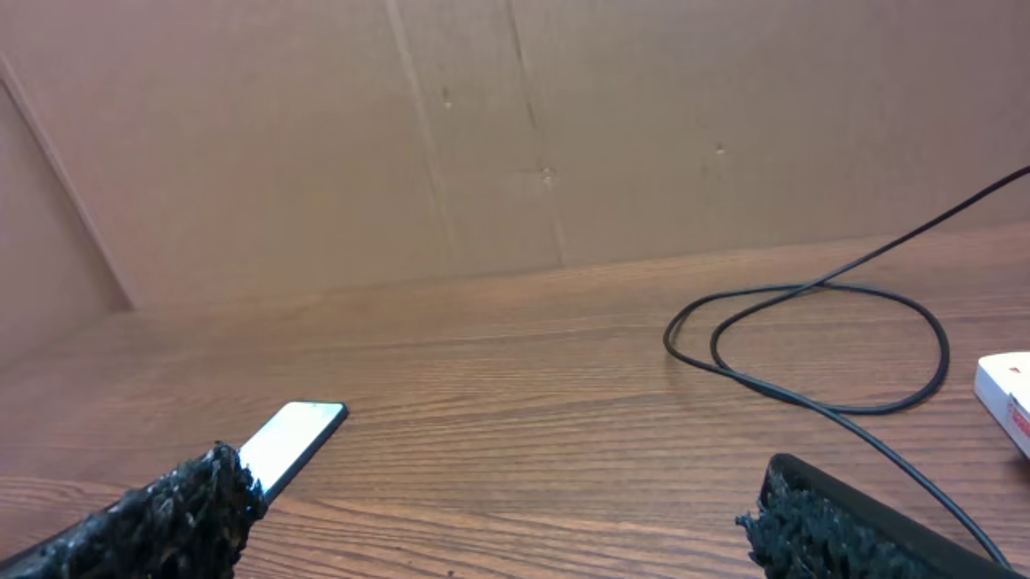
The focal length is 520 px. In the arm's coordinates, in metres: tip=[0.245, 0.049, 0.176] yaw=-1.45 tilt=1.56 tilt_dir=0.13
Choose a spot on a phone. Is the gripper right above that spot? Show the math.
Phone: pixel (280, 447)
Spot straight below the gripper: below the image
Error right in the image ≈ -0.247 m
Error up in the image ≈ 0.269 m
Image right, in the arm's axes = (cos(yaw), sin(yaw)) = (cos(-1.45), sin(-1.45)) = (0.121, -0.993)
Image up, in the arm's axes = (-sin(yaw), cos(yaw)) = (0.993, 0.121)
Move = error right × image right + error up × image up = -0.247 × (0.121, -0.993) + 0.269 × (0.993, 0.121) = (0.237, 0.278) m
Target = tip + move = (0.245, 0.049) + (0.237, 0.278) = (0.482, 0.327) m
Length of the move = √(0.237² + 0.278²) = 0.365 m
Lined up (within 0.02 m)? 0.365 ≥ 0.02, so no
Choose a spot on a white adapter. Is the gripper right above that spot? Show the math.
White adapter: pixel (1003, 375)
Spot straight below the gripper: below the image
Error right in the image ≈ 0.253 m
Error up in the image ≈ 0.182 m
Image right, in the arm's axes = (cos(yaw), sin(yaw)) = (cos(-1.45), sin(-1.45)) = (0.121, -0.993)
Image up, in the arm's axes = (-sin(yaw), cos(yaw)) = (0.993, 0.121)
Move = error right × image right + error up × image up = 0.253 × (0.121, -0.993) + 0.182 × (0.993, 0.121) = (0.211, -0.229) m
Target = tip + move = (0.245, 0.049) + (0.211, -0.229) = (0.456, -0.180) m
Length of the move = √(0.211² + (-0.229)²) = 0.311 m
Lined up (within 0.02 m)? 0.311 ≥ 0.02, so no
